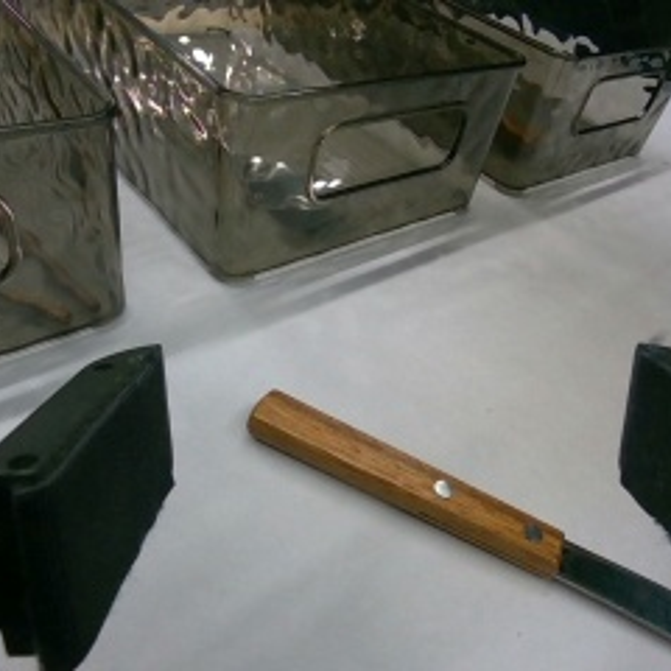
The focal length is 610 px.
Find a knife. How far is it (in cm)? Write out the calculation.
Pixel: (289, 426)
Edges: (518, 565), (541, 520)
Apparent size = √((541 − 518)² + (565 − 520)²) = 51 px
Actual size ≈ 1.4 cm
Depth = focal length × actual size ÷ apparent size = 610 × 1.4 ÷ 51 = 16.7 cm
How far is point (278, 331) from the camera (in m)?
0.227
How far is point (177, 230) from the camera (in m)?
0.254
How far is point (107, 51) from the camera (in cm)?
24.9
